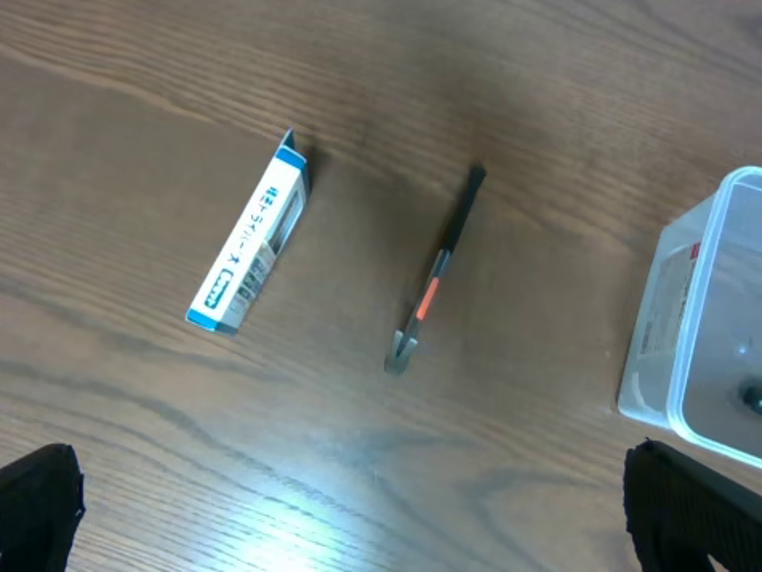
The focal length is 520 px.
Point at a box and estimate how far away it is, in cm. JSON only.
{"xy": [239, 274], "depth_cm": 34.3}
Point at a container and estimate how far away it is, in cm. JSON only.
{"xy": [757, 313], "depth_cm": 41.5}
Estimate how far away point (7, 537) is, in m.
0.068
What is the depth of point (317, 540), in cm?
38.3
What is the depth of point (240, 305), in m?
0.379
